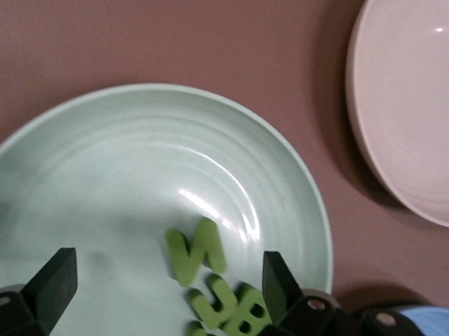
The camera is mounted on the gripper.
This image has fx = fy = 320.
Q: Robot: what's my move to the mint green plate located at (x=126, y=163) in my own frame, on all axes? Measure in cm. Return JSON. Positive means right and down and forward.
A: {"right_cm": -2.4, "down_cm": -5.2, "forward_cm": 1.3}
